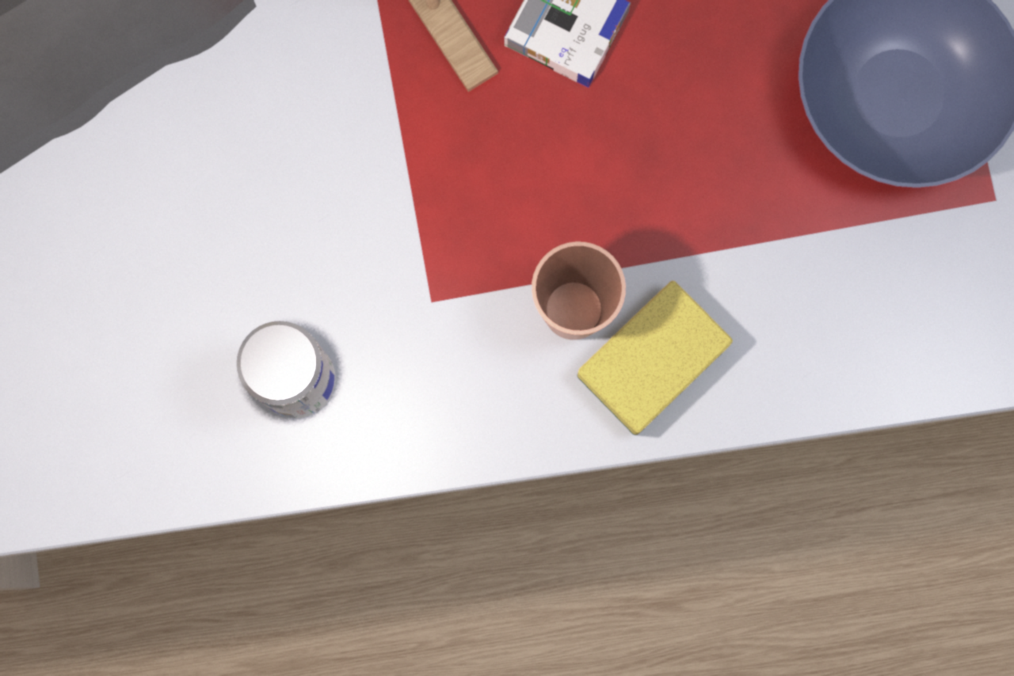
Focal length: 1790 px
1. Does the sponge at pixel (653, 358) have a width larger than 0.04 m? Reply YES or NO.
YES
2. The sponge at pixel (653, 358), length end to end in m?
0.11 m
